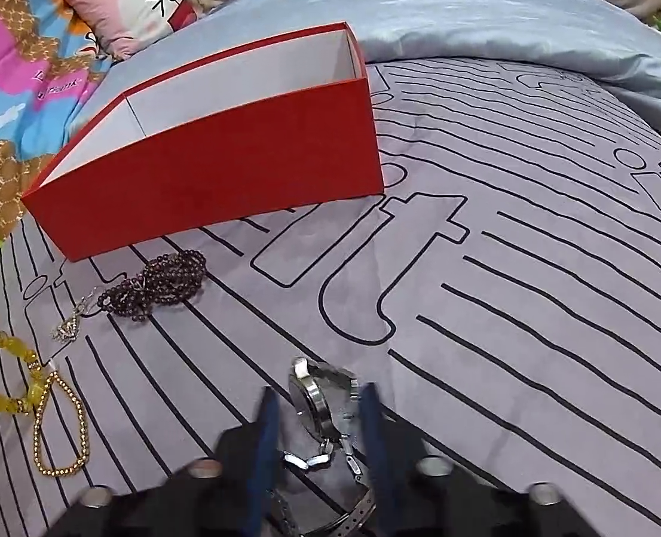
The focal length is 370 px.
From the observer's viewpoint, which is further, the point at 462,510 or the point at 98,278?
the point at 98,278

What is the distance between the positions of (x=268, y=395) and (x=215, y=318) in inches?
2.48

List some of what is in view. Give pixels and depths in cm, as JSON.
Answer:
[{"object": "small silver pendant", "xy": [68, 327], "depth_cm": 17.9}, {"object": "silver wristwatch", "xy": [316, 402], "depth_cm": 11.5}]

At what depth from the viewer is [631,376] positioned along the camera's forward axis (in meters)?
0.102

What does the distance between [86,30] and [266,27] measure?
587mm

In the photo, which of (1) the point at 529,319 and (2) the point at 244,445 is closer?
(2) the point at 244,445

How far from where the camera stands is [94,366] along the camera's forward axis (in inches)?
6.19

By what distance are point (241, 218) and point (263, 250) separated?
1.34 inches

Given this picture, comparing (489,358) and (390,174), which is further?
(390,174)

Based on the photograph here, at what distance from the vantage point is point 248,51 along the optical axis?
286 mm

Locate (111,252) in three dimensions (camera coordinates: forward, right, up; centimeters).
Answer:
(21.7, -14.6, 1.4)

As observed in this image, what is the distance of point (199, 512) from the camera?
59 mm

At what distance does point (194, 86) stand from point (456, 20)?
31.2cm

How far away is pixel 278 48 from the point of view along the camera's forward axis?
286mm

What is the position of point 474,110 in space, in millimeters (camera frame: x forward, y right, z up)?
(246, 107, 121)

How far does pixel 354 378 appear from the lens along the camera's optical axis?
0.129 metres

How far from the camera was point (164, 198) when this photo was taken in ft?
0.625

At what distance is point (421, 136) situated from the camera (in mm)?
229
